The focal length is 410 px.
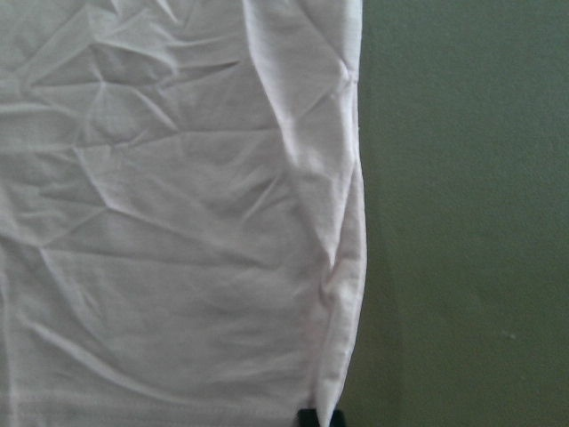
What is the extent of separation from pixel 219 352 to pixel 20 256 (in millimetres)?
89

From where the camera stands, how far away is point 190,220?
0.161 m

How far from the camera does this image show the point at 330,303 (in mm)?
155

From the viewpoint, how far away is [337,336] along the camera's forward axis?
0.507 feet

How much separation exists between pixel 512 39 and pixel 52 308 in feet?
0.683

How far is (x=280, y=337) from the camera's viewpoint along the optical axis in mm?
156

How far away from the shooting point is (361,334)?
154 millimetres

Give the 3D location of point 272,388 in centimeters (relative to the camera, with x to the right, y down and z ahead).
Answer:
(-0.5, 6.7, 15.5)

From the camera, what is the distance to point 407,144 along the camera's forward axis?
15.8cm

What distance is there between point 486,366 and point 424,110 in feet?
0.323

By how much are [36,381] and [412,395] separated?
146 millimetres

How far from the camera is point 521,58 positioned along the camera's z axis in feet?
0.515

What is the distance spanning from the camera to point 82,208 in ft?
0.539

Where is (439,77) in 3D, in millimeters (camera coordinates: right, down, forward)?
(59, -52, 159)

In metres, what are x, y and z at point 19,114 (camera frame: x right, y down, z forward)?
(-0.109, -0.040, 0.168)

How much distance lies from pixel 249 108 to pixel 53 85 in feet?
0.267

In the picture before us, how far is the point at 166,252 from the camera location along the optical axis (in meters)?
0.161

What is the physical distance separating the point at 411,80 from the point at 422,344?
10.1 centimetres
